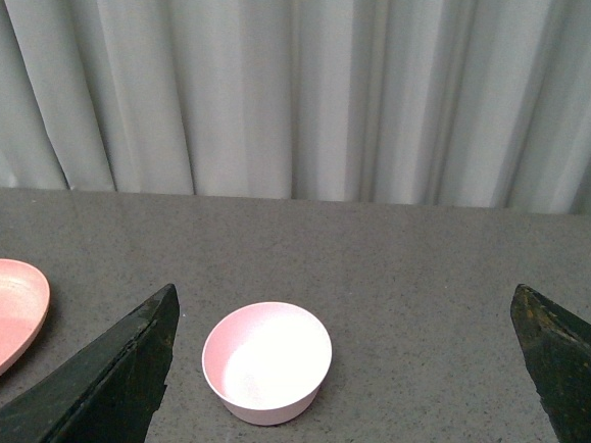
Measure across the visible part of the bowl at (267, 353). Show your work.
True size ≈ 12.2 cm
Opposite edges: (237, 415), (292, 305)
Size in the image = √((292 − 237)² + (415 − 305)²) = 123 px
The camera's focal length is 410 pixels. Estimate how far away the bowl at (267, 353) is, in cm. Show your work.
Distance from the camera = focal length × true size / size in the image = 410 × 12.2 / 123 = 40.7 cm
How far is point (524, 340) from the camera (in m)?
0.095
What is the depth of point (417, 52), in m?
0.605
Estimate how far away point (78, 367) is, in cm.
7.0
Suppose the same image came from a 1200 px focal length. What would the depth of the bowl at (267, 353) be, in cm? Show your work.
Distance from the camera = focal length × true size / size in the image = 1200 × 12.2 / 123 = 119.0 cm
